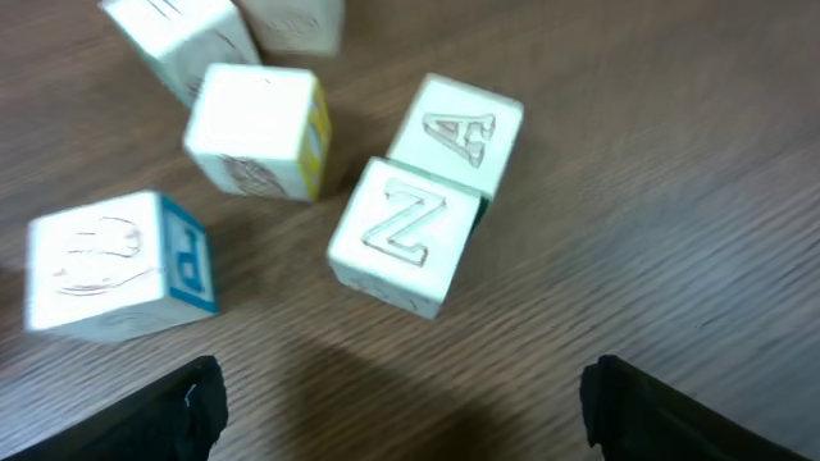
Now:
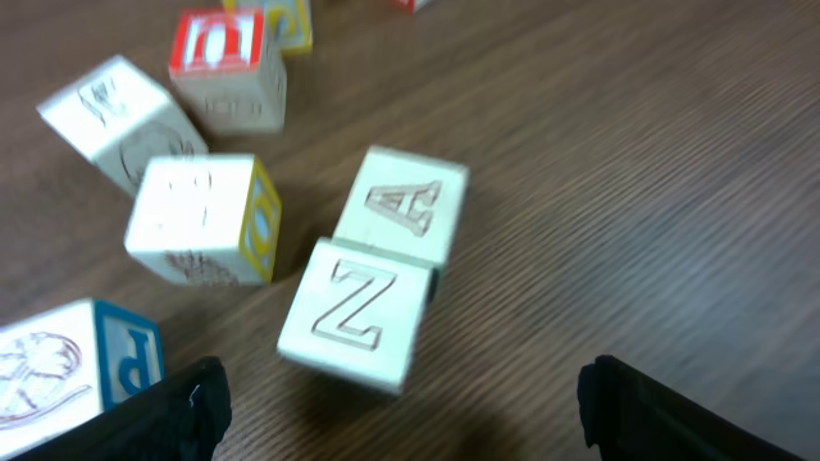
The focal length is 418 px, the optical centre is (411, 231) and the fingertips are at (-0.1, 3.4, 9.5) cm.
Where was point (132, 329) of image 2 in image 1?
[187, 227]
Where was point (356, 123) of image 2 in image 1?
[408, 56]
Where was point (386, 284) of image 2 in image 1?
[435, 207]
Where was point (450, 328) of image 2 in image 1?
[487, 263]
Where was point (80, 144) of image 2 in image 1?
[144, 41]
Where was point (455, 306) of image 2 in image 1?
[493, 244]
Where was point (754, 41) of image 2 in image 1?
out of view
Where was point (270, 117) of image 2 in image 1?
[327, 40]
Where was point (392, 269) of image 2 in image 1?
[442, 193]
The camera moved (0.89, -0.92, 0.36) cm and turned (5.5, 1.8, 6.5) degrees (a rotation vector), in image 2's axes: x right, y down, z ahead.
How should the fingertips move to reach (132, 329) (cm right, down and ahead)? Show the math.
Same point in image 1: (187, 227)
Lens distortion: small
With the camera's turn undone = (187, 227) rotated by (-5.5, -1.8, -6.5) degrees = (172, 294)
Shift in x = 172 − 132 = 40 px
Pixels from centre = 172 − 411 = -239 px
Depth = (focal length × move right − pixels from centre × move ahead) / shift = (418 × 0.89 − (-239) × 0.36) / 40 = (372.02 − (-86.04)) / 40 = 458.06 / 40 = 11.5 cm
Right of the camera = (x − centre x) × depth / focal length = (132 − 411) × 11.5 / 418 = -7.7 cm
Down from the camera = (y − centre y) × depth / focal length = (329 − 231) × 11.5 / 418 = 2.7 cm
From the fingertips = (right, down, depth) − fingertips = (-7.7, 2.7, 11.5) − (-0.1, 3.4, 9.5) = (-7.6, -0.7, 2.0) cm
Between the fingers? no
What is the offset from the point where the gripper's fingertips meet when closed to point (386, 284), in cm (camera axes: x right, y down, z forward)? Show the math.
Same point in image 1: (435, 207)
Lens distortion: small
With the camera's turn undone = (435, 207) rotated by (-5.5, -1.8, -6.5) degrees = (421, 245)
Shift in y = 245 − 284 = -39 px
Pixels from centre = 245 − 231 = 14 px
Depth = (focal length × move down − pixels from centre × move ahead) / shift = (418 × (-0.92) − 14 × 0.36) / (-39) = (-384.56 − 5.04) / (-39) = -389.6 / (-39) = 10.0 cm
Right of the camera = (x − centre x) × depth / focal length = (386 − 411) × 10.0 / 418 = -0.6 cm
Down from the camera = (y − centre y) × depth / focal length = (284 − 231) × 10.0 / 418 = 1.3 cm
From the fingertips = (right, down, depth) − fingertips = (-0.6, 1.3, 10.0) − (-0.1, 3.4, 9.5) = (-0.5, -2.1, 0.5) cm
Between the fingers? maybe
